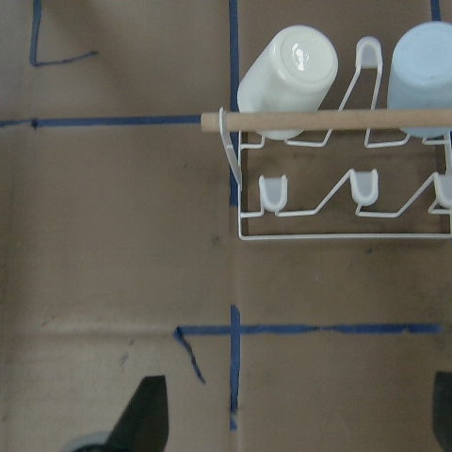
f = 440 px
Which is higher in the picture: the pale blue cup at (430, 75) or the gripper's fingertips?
the pale blue cup at (430, 75)
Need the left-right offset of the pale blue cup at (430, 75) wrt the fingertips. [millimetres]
118 millimetres to the right
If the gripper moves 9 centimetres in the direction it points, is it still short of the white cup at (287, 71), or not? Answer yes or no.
yes
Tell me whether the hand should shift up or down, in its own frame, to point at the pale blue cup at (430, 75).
up
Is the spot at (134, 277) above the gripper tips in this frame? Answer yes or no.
yes
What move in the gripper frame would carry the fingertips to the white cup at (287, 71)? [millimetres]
4 millimetres to the right, 156 millimetres up, 194 millimetres forward
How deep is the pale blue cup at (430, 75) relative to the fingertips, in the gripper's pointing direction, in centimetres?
approximately 20.5 centimetres
